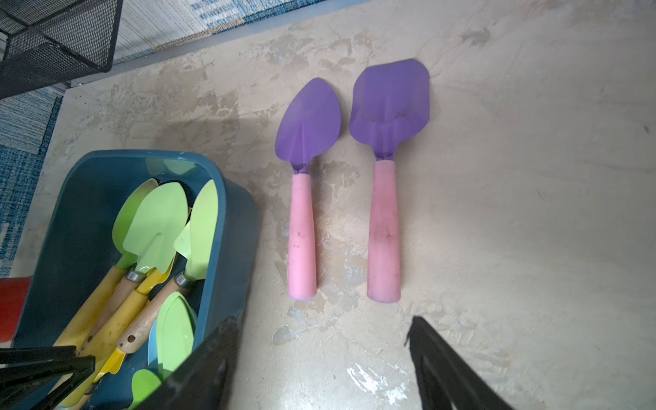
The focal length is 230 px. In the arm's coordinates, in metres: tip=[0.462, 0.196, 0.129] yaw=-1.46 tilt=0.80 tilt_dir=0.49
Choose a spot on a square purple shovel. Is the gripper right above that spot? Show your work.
Square purple shovel: at (391, 103)
Spot straight below the gripper: (371, 302)
Gap right in the image ≈ 0.029 m
Gap up in the image ≈ 0.151 m
Image right, in the arm's axes = (cos(yaw), sin(yaw)) = (cos(-1.46), sin(-1.46)) = (0.111, -0.994)
Image up, in the arm's axes = (-sin(yaw), cos(yaw)) = (0.994, 0.111)
Move = gap right × image right + gap up × image up = 0.029 × (0.111, -0.994) + 0.151 × (0.994, 0.111) = (0.153, -0.012) m
Target = tip + move = (0.462, 0.196) + (0.153, -0.012) = (0.615, 0.184) m
Length of the move = √(0.153² + (-0.012)²) = 0.153 m
Lined up (within 0.02 m)? 0.153 ≥ 0.02, so no
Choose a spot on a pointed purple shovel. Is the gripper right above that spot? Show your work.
Pointed purple shovel: at (309, 121)
Spot straight below the gripper: (371, 302)
Gap right in the image ≈ -0.047 m
Gap up in the image ≈ 0.153 m
Image right, in the arm's axes = (cos(yaw), sin(yaw)) = (cos(-1.46), sin(-1.46)) = (0.111, -0.994)
Image up, in the arm's axes = (-sin(yaw), cos(yaw)) = (0.994, 0.111)
Move = gap right × image right + gap up × image up = -0.047 × (0.111, -0.994) + 0.153 × (0.994, 0.111) = (0.147, 0.064) m
Target = tip + move = (0.462, 0.196) + (0.147, 0.064) = (0.609, 0.260) m
Length of the move = √(0.147² + 0.064²) = 0.160 m
Lined up (within 0.02 m)? 0.160 ≥ 0.02, so no
